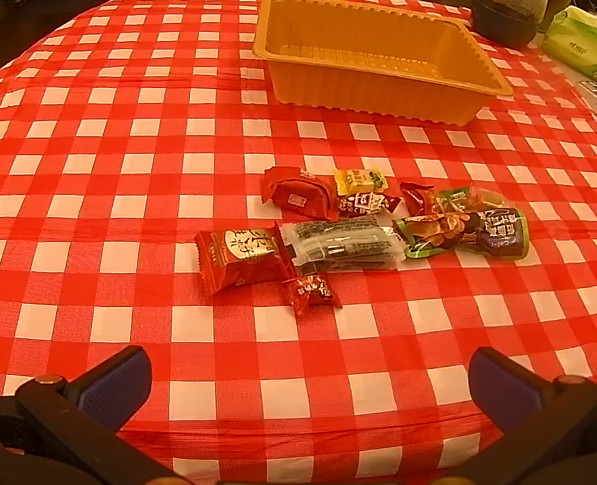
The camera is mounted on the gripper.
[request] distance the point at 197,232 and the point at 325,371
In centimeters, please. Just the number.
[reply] 14.4
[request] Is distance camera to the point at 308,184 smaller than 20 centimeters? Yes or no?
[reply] no
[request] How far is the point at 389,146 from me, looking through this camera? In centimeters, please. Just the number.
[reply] 47.2
